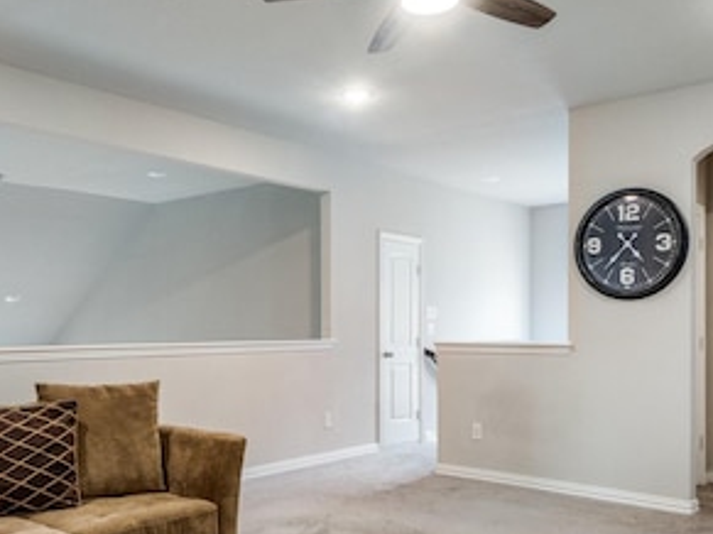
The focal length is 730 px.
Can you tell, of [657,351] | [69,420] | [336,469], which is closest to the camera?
[69,420]

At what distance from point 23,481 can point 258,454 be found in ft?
9.00

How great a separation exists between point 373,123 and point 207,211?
2871mm

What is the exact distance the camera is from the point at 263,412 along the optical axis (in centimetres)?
543

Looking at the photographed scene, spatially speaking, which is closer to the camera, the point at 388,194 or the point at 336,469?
the point at 336,469

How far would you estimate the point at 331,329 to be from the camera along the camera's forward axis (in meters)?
6.05

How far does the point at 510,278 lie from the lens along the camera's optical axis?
29.2 feet

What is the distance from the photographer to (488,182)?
761 centimetres

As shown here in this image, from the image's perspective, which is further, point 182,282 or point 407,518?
point 182,282

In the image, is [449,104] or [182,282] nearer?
[449,104]

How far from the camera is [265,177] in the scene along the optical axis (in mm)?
5582

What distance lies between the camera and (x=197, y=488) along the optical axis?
9.98 feet

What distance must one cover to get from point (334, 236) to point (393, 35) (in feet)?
10.4

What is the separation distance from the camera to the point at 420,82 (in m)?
4.42

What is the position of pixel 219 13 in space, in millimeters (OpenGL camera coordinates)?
(-649, 1181, -3423)

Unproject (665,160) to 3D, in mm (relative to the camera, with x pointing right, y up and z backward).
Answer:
(1921, 660, -4681)

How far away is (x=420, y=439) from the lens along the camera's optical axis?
706cm

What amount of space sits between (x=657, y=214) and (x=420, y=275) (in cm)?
286

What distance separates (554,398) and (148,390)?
2.94 meters

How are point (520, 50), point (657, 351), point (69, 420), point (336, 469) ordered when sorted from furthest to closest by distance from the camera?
point (336, 469)
point (657, 351)
point (520, 50)
point (69, 420)

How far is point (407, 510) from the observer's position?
4.44 meters

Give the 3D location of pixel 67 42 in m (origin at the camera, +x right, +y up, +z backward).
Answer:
(-1.50, 1.15, -3.72)

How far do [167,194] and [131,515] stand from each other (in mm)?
5331
